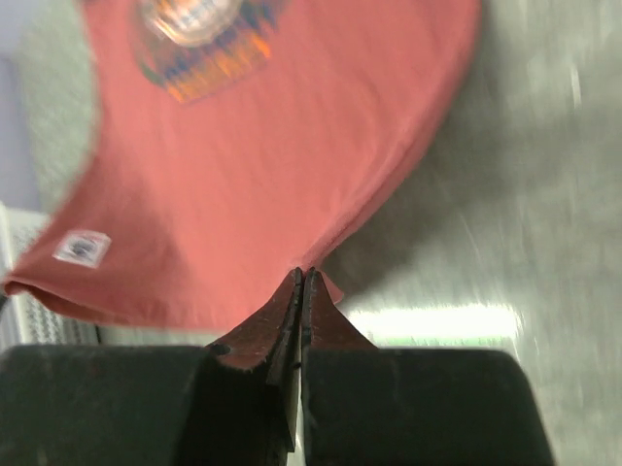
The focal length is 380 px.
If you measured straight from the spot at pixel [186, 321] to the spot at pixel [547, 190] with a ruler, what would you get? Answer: 335 millimetres
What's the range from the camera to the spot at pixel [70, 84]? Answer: 562 millimetres
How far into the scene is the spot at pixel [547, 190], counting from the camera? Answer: 197 millimetres
